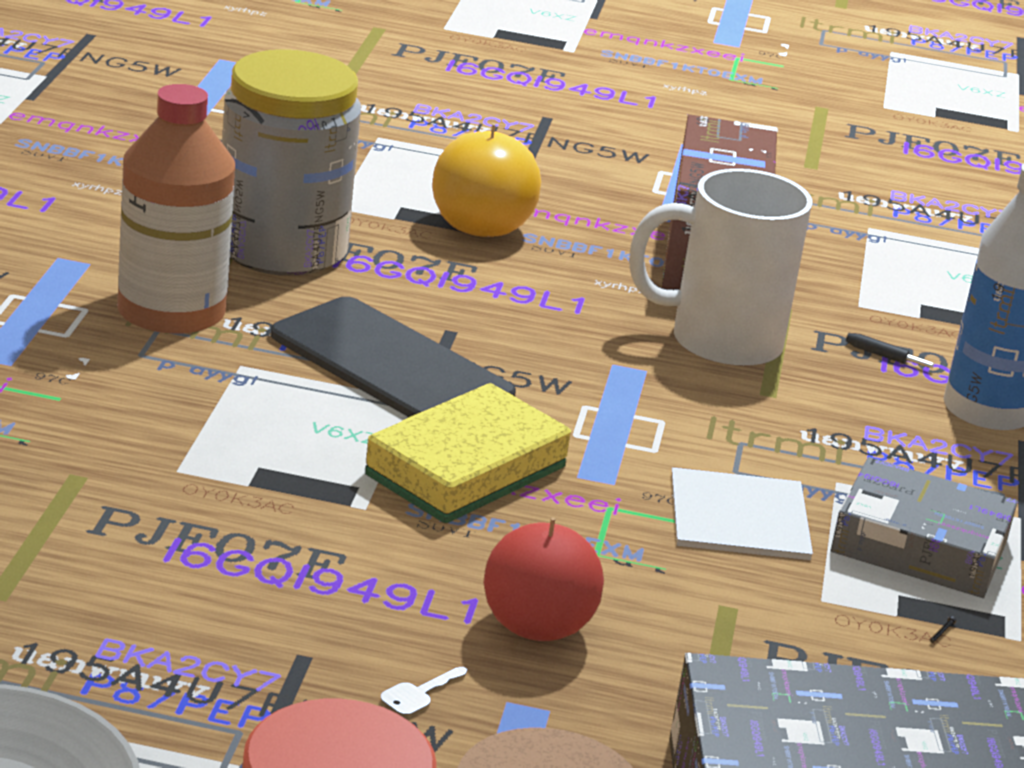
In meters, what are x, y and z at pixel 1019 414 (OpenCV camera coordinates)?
(0.315, 0.019, 1.488)

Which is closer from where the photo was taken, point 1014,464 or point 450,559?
point 450,559

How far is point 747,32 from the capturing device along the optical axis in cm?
204.1

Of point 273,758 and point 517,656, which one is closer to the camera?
point 273,758

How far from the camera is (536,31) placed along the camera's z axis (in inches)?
78.16

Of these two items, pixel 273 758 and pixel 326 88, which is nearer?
pixel 273 758

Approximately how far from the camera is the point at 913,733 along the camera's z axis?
1.12 metres

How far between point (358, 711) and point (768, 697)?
0.22m

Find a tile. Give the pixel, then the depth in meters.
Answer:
[740,514], 1.360 meters

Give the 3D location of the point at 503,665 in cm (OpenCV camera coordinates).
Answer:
(-0.4, 14.3, 121.7)

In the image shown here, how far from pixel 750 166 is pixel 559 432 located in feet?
1.04

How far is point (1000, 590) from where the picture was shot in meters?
1.33

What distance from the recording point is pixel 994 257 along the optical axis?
1.44 meters

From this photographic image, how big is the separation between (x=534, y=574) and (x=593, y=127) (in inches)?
27.03

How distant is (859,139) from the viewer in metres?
1.87

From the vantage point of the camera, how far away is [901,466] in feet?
4.53

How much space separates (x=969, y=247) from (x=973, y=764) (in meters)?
0.68

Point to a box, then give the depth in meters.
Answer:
(924,526), 1.327 meters

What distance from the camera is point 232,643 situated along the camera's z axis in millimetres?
1206
